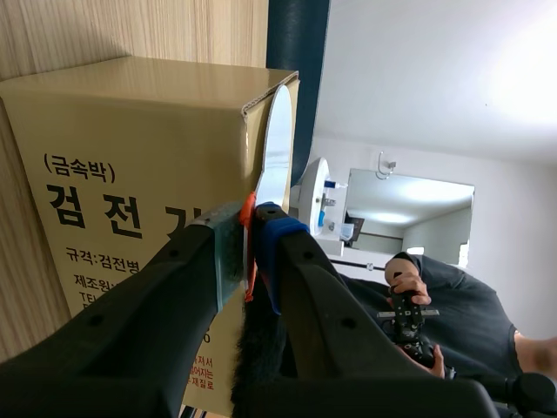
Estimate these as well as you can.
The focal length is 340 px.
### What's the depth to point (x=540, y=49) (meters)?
Approximately 1.39 metres.

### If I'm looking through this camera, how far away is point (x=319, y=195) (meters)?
2.46 metres or so.

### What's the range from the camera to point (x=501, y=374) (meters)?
0.87 metres from the camera.

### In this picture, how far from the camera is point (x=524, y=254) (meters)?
2.30 metres, roughly.

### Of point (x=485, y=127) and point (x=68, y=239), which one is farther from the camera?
I think point (x=485, y=127).

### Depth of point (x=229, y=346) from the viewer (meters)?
The depth is 0.16 metres.

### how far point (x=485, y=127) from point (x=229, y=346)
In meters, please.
That's roughly 2.35 metres.

